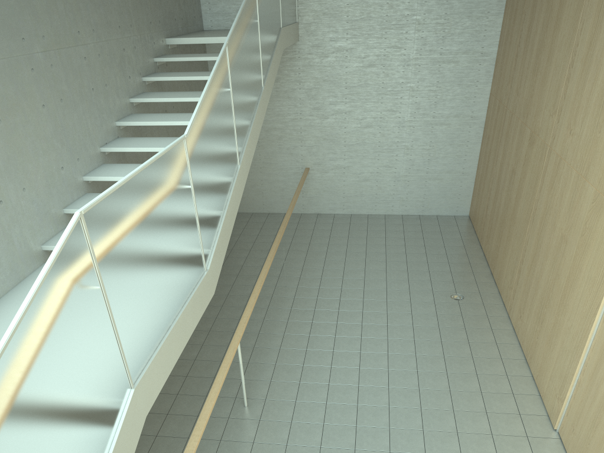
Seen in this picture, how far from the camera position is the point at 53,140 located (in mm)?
4902

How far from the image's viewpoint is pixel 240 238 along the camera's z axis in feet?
30.3

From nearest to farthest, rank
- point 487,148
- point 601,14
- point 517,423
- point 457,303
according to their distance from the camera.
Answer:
1. point 517,423
2. point 601,14
3. point 457,303
4. point 487,148

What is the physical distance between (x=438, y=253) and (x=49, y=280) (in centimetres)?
709

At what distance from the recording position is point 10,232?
4167mm

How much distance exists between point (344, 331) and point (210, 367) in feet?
5.73

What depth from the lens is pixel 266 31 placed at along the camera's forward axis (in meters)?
6.70

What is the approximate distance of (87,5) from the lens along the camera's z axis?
573 cm

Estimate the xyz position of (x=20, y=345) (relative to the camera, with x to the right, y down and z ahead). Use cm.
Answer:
(-107, 44, 186)

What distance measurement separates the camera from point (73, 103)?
530 centimetres

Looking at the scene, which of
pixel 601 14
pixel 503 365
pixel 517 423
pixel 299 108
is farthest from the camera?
pixel 299 108

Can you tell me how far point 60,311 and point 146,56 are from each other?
219 inches

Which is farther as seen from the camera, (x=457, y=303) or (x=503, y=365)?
(x=457, y=303)

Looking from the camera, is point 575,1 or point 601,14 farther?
point 575,1

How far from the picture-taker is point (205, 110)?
4.28m

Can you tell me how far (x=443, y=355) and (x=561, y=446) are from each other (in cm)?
168

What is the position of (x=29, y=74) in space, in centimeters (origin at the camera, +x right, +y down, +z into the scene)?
(-224, -119, 468)

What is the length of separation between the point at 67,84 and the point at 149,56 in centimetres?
211

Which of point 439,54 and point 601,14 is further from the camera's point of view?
point 439,54

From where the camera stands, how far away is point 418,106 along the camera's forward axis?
9427 millimetres

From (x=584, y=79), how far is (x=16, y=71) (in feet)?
15.9

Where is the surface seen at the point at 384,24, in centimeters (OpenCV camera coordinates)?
(129, -301, 911)

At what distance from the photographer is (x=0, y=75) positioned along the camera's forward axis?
432 centimetres
